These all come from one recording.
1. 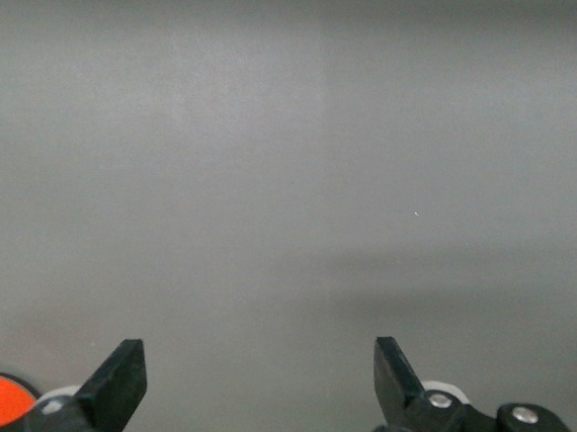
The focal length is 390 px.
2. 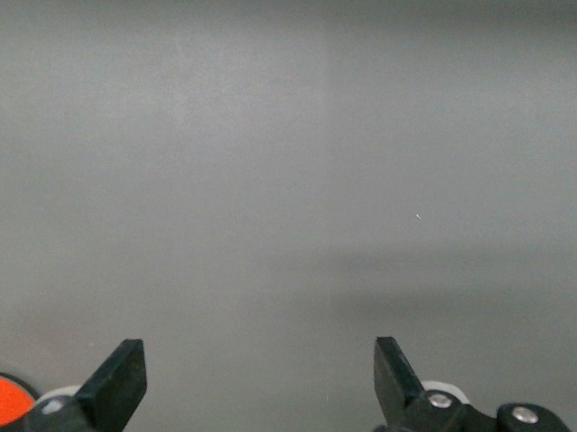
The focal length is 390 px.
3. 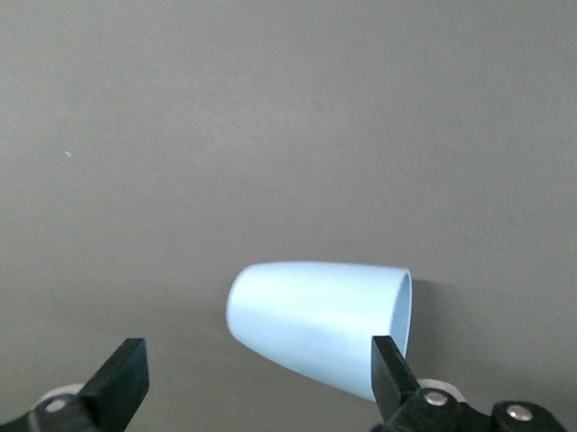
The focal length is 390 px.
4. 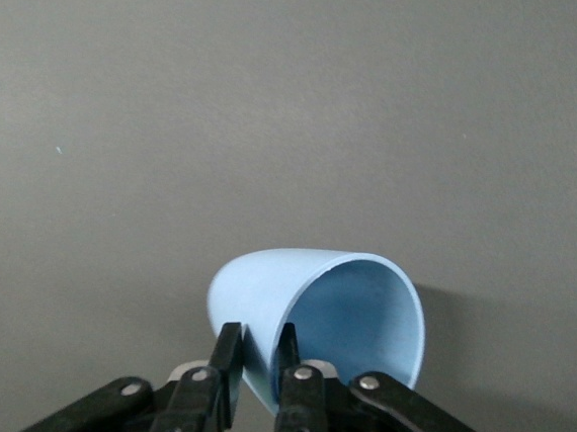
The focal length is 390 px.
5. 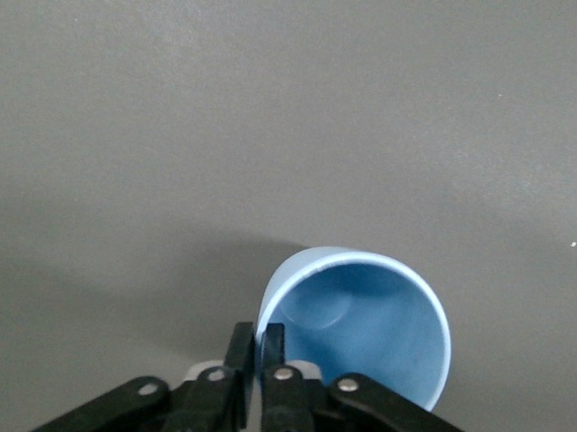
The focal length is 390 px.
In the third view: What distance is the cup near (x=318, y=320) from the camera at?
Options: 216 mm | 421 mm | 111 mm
216 mm
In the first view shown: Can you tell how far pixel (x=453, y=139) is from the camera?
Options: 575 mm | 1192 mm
575 mm
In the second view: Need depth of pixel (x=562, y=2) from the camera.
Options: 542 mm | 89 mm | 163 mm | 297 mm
542 mm
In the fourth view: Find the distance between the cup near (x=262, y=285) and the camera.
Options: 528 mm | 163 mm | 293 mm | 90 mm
163 mm
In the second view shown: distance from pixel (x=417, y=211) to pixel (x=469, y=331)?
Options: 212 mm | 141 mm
212 mm
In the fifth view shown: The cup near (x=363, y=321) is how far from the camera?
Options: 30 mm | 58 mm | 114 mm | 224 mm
224 mm
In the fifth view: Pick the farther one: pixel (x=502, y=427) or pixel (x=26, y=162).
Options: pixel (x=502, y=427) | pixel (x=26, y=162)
pixel (x=502, y=427)
